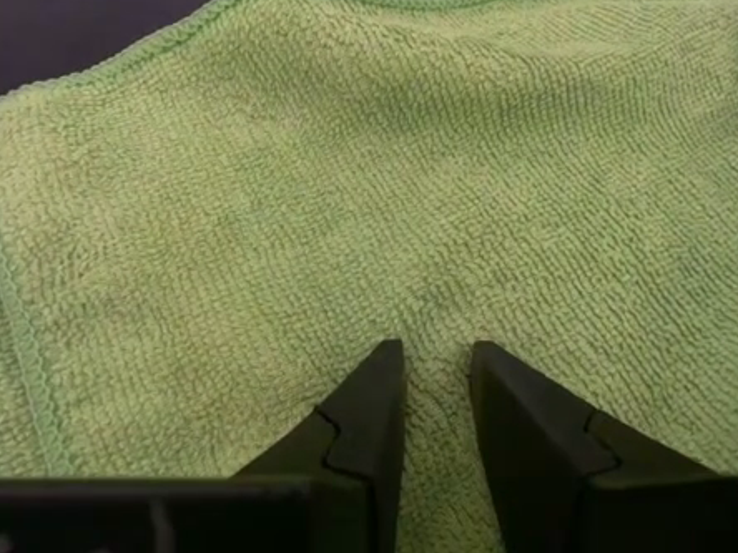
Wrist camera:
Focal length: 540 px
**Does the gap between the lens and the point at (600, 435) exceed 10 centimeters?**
No

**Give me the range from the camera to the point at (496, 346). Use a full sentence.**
The camera's distance to the point at (496, 346) comes out to 10.1 centimeters.

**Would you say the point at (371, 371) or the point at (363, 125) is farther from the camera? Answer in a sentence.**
From the camera's viewpoint, the farther of the point at (371, 371) and the point at (363, 125) is the point at (363, 125).

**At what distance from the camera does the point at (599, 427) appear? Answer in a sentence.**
The point at (599, 427) lies at roughly 6.8 centimeters from the camera.

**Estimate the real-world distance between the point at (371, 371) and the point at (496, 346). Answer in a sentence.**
The vector from the point at (371, 371) to the point at (496, 346) has a length of 2.6 centimeters.

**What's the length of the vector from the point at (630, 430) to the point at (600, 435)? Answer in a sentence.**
In the real scene, the point at (630, 430) and the point at (600, 435) are separated by 0.5 centimeters, point to point.

